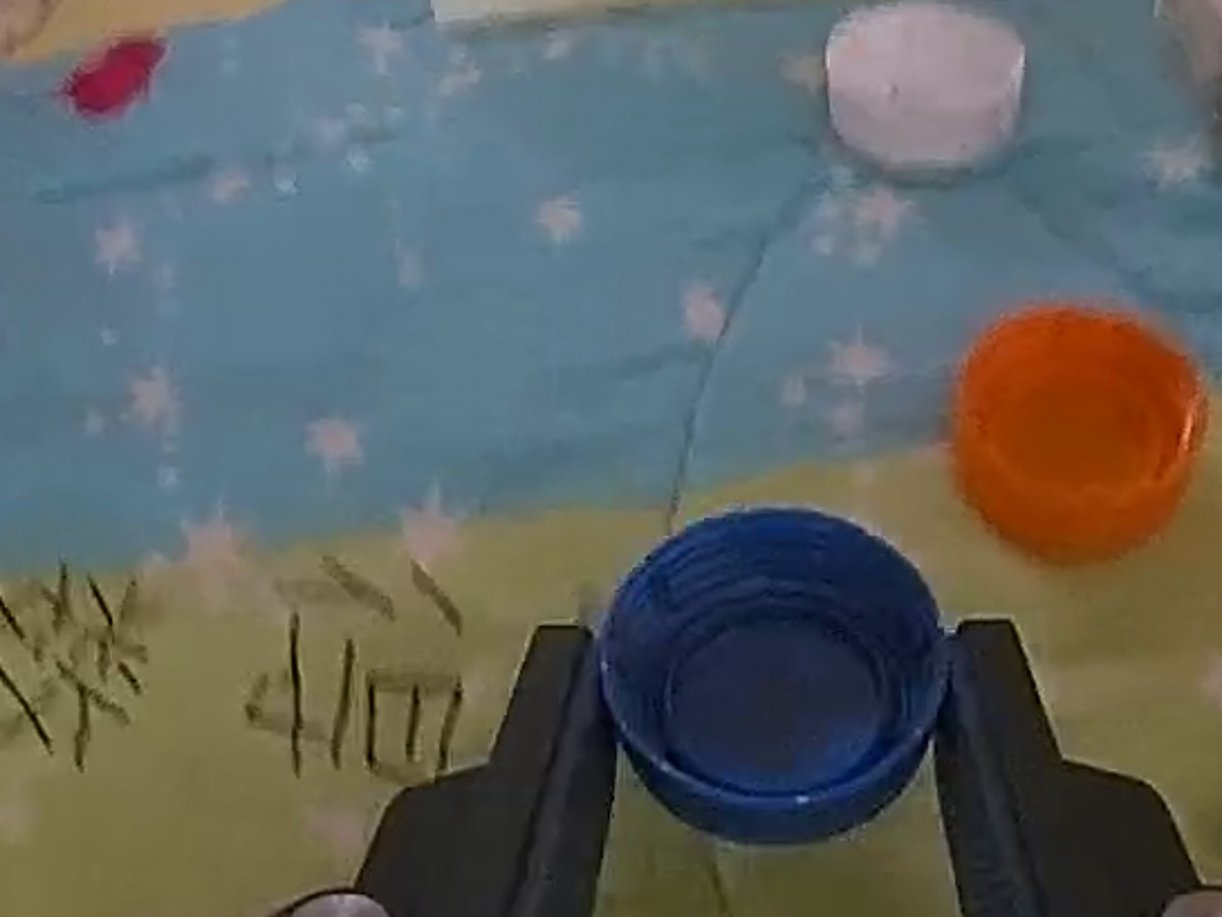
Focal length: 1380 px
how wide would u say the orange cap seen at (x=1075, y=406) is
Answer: approx. 30 millimeters
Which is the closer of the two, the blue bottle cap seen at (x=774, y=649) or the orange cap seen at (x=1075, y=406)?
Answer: the blue bottle cap
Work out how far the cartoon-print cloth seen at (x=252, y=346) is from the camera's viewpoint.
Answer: approx. 185 millimeters
